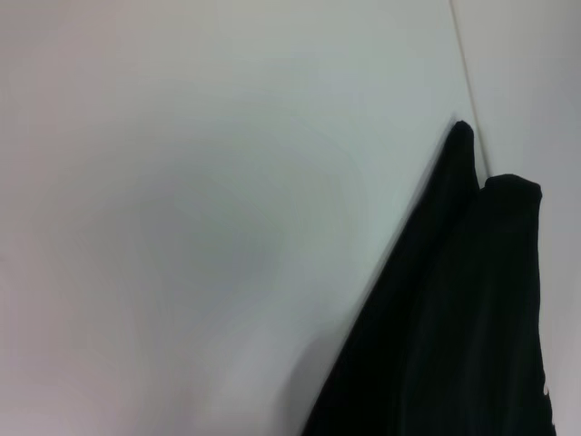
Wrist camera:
[request] what depth is point 110,351 at
Tell me briefly.
[reply] 5.0 in or so.
[request] In this picture, how far from the camera is point 95,408? Tell me briefly.
[reply] It's 4.9 in away.
[request] What distance separates point 211,92 from the camera? Tell me briefly.
[reply] Somewhere near 6.0 in.
[request] Looking at this photo, is point 178,337 or point 90,272 farther from where the picture was taken? Tell me briefly.
[reply] Point 178,337 sits farther back.
[request] distance from point 110,351 to point 567,77? Tell me briefly.
[reply] approx 21.8 in
[request] How much distance separates the camera from point 567,77? Tell me briefly.
[reply] I'd say 21.6 in.
[request] How long would a straight line from point 211,92 to point 95,408 be? Tell me briefly.
[reply] About 3.4 in, straight-line.
